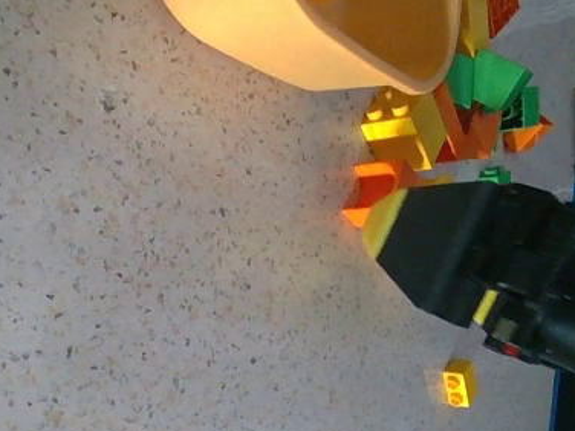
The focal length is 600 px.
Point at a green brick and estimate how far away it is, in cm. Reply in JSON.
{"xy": [499, 77], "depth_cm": 37.8}
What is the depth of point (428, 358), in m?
0.436
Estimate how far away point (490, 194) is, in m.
0.244
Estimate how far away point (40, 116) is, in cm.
20.3
